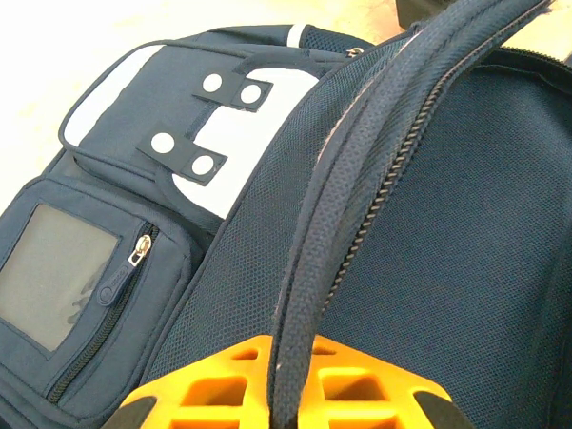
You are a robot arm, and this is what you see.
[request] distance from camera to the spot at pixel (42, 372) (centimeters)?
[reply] About 20.9 centimeters
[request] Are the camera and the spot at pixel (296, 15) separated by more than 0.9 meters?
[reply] No
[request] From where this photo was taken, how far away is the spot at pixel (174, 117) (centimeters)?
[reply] About 26.4 centimeters
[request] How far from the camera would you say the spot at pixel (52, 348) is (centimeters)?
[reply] About 21.6 centimeters
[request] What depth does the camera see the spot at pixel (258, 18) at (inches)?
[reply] About 17.4 inches
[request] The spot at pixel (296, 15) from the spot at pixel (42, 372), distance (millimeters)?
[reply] About 422 millimeters
